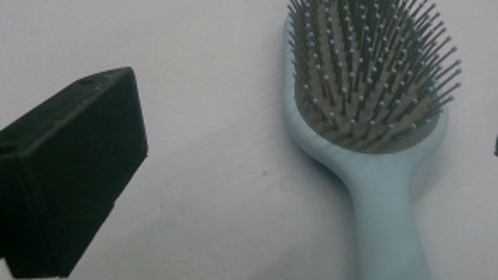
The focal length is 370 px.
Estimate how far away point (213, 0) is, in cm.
23.1
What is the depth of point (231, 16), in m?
0.221
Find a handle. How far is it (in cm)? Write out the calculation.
Pixel: (394, 279)
Edges: (358, 245), (419, 239)
Apparent size = √((419 - 358)² + (245 - 239)²) = 61 px
Real size ≈ 2.0 cm
Depth = focal length × real size / apparent size = 370 × 2.0 / 61 = 12.1 cm
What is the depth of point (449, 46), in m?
0.209
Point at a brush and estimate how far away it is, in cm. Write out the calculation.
Pixel: (379, 135)
Edges: (291, 134), (444, 134)
Apparent size = 444 - 291 = 153 px
Real size ≈ 6.0 cm
Depth = focal length × real size / apparent size = 370 × 6.0 / 153 = 14.5 cm
